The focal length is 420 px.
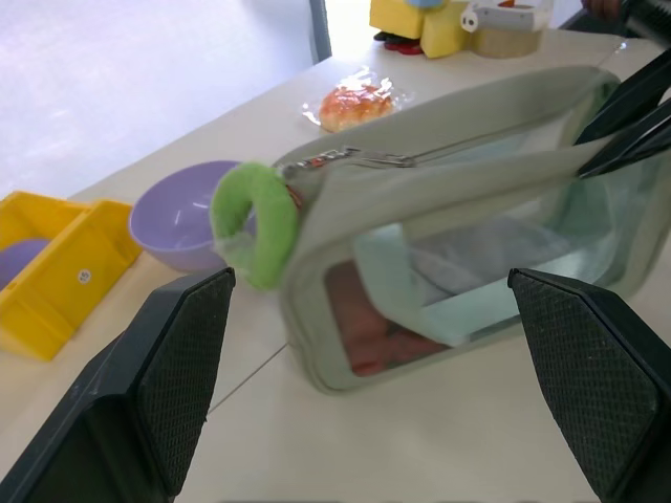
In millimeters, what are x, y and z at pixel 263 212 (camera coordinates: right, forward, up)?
(-38, 218, 21)

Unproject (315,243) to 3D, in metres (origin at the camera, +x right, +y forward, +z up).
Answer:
(-0.010, 0.202, 0.004)

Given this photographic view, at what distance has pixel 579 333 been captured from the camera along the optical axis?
0.075 meters

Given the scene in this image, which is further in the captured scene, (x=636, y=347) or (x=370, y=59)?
(x=370, y=59)

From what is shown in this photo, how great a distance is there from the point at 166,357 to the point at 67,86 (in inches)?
30.05

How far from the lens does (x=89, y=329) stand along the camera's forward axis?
37.7 cm

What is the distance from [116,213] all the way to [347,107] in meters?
0.305

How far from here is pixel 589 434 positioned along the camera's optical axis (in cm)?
7.1

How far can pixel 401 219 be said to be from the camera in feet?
0.644

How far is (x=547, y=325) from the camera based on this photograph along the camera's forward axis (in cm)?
8.6

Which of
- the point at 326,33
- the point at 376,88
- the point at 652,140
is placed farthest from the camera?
the point at 326,33

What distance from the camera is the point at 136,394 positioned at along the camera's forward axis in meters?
0.059

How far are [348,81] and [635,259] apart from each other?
0.474m

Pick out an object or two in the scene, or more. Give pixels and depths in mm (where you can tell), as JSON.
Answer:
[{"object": "lilac bowl", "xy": [182, 215], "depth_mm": 429}, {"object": "green plush keychain", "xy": [252, 223]}]

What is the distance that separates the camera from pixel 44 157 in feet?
2.196

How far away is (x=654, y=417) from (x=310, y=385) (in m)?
0.256

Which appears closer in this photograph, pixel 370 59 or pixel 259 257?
pixel 259 257

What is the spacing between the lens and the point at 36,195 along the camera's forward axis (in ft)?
1.338
